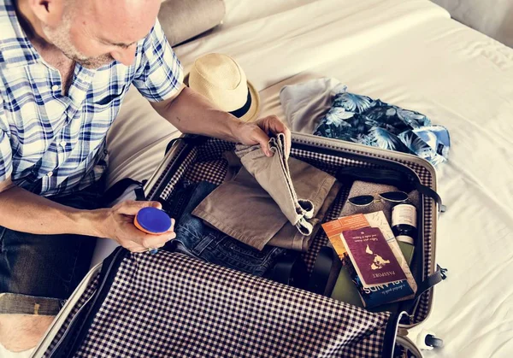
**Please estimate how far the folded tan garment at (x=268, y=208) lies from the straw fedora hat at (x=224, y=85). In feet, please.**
1.8 ft.

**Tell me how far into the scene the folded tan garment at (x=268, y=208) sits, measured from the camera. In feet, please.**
5.3 ft.

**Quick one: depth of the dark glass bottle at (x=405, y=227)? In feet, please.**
5.3 ft.

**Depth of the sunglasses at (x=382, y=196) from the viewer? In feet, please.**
5.5 ft.

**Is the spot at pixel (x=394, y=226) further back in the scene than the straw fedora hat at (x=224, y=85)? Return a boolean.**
False

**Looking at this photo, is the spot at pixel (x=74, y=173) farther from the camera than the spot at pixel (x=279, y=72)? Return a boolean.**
False

